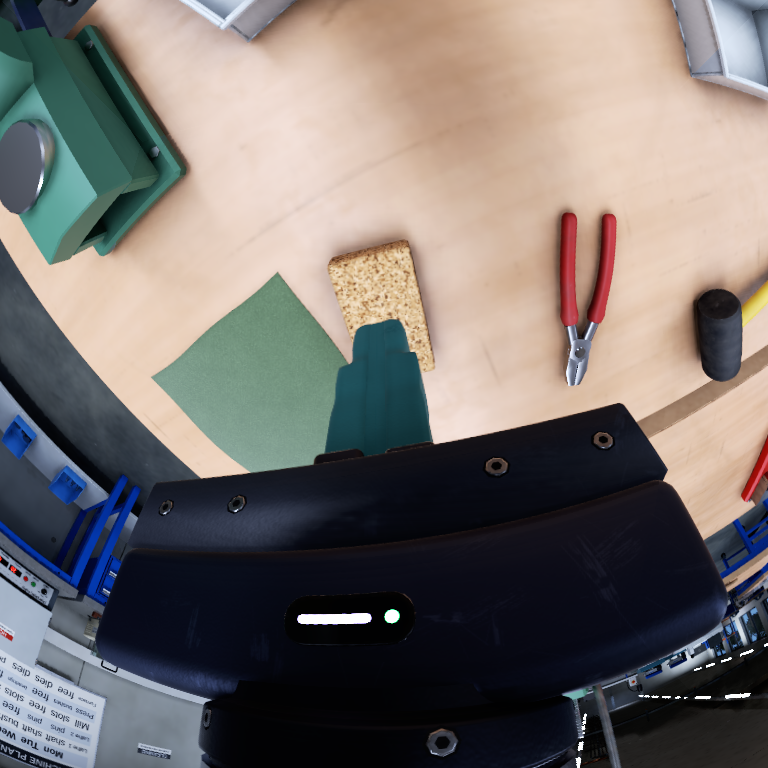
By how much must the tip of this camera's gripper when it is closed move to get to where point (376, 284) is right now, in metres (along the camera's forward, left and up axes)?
(0.105, 0.005, 0.055)

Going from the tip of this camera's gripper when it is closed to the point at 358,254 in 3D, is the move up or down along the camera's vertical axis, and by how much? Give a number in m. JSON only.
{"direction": "up", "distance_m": 0.079}

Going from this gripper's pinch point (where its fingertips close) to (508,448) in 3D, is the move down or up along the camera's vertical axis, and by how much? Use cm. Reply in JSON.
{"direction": "down", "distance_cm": 2.9}

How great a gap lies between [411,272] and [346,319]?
0.204ft

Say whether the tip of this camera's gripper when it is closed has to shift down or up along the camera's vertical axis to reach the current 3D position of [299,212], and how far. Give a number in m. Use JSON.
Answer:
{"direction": "up", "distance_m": 0.115}

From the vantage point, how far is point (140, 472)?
180.2 centimetres

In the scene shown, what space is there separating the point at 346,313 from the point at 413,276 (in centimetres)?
5.9

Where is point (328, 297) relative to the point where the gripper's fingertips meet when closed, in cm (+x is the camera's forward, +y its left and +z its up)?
(14.1, 4.6, 5.5)

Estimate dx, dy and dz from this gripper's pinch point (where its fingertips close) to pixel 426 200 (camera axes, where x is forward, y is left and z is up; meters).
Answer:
(0.094, -0.033, 0.121)

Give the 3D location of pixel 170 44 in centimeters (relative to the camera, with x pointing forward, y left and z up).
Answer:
(15.2, 16.8, 26.6)

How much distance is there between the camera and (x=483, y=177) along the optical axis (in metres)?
0.234

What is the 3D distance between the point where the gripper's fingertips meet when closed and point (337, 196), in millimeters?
158

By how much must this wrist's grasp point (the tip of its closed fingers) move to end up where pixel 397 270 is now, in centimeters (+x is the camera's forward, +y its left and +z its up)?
(9.9, -1.0, 6.4)

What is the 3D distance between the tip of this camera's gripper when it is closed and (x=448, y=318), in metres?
0.168

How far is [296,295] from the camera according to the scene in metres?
0.291

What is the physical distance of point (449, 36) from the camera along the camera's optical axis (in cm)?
16.7

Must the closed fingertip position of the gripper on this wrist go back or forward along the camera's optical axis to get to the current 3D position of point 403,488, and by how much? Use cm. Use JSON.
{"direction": "back", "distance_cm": 9.2}

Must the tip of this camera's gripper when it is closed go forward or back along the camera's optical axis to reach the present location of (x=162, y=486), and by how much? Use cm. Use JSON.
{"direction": "back", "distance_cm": 7.8}

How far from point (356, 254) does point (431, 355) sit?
10.2 cm

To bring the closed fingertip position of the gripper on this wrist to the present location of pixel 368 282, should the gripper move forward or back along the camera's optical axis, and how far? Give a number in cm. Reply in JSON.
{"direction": "forward", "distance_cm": 10.4}
